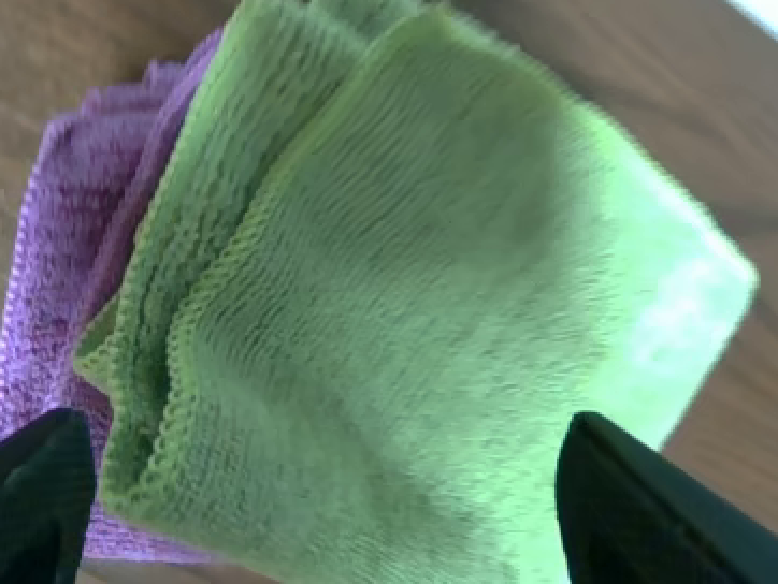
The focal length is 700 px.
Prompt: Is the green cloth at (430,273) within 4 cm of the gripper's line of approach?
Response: Yes

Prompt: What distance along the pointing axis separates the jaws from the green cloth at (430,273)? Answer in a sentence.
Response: The approach depth from the fingertips to the green cloth at (430,273) is about 6.1 cm.

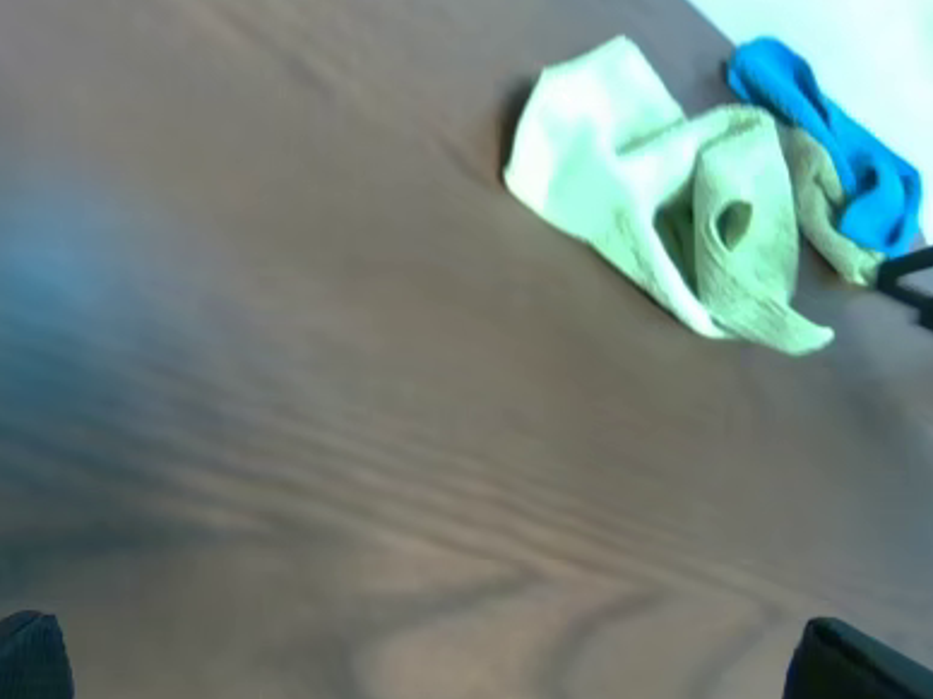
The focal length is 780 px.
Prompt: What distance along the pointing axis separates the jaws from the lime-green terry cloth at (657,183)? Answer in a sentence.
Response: The approach depth from the fingertips to the lime-green terry cloth at (657,183) is about 35.8 cm.

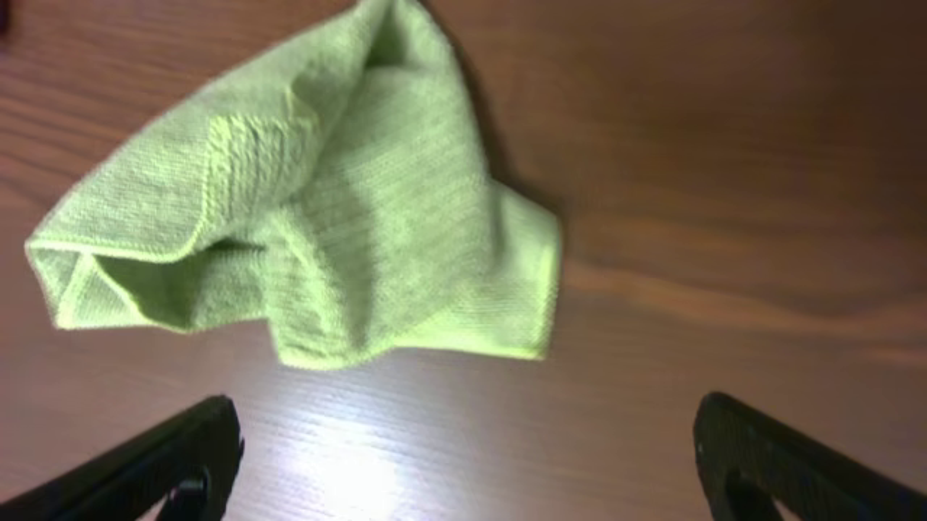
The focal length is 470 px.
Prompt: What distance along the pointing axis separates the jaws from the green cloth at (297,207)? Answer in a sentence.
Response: The approach depth from the fingertips to the green cloth is about 11.2 cm.

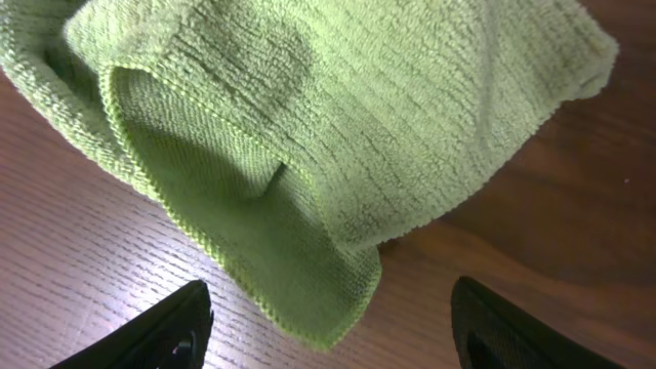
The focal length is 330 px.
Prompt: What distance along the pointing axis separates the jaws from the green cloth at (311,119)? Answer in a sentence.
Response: The approach depth from the fingertips to the green cloth is about 4.4 cm.

